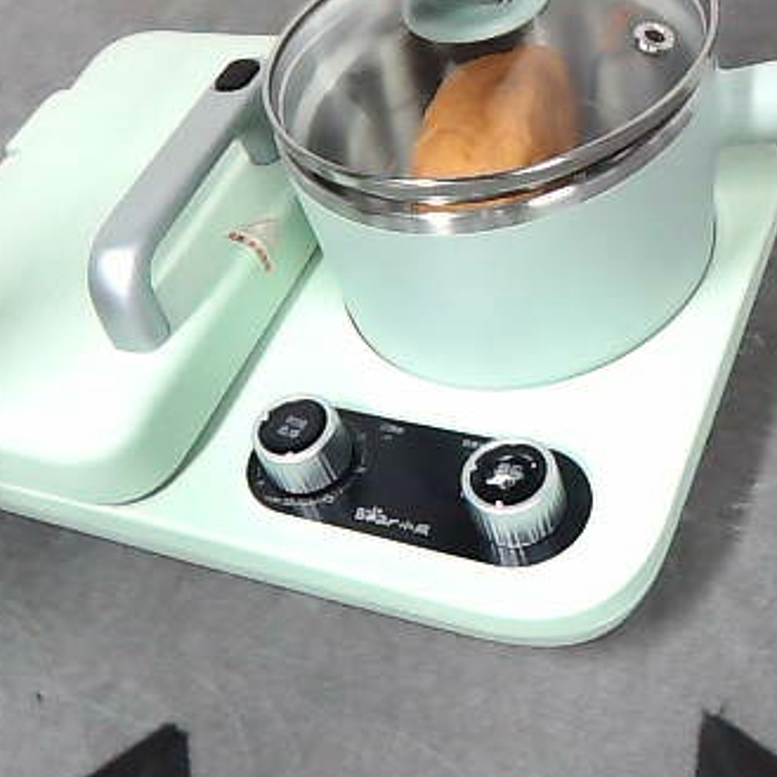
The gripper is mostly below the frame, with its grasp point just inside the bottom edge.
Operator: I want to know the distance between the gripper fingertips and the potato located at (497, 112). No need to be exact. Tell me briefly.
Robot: About 11 in.
